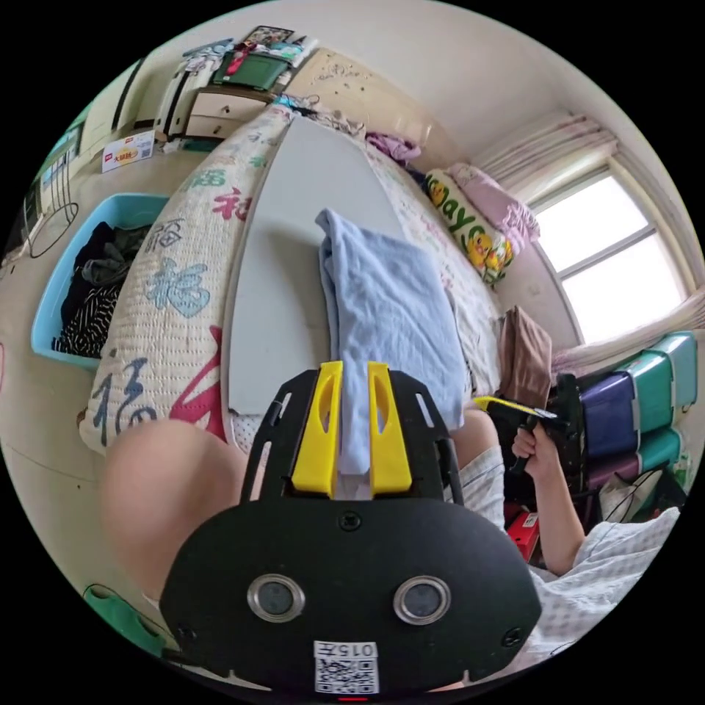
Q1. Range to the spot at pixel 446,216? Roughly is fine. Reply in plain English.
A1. 1.24 m, roughly.

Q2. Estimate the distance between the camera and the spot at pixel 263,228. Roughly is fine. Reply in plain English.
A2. Estimated at 0.27 m.

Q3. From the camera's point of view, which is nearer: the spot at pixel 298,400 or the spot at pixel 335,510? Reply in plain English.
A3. It's the spot at pixel 335,510.

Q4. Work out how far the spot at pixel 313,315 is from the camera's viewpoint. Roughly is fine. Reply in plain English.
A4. Depth: 0.28 m.

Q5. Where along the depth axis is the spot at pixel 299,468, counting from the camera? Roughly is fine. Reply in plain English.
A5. It's roughly 0.06 m from the lens.

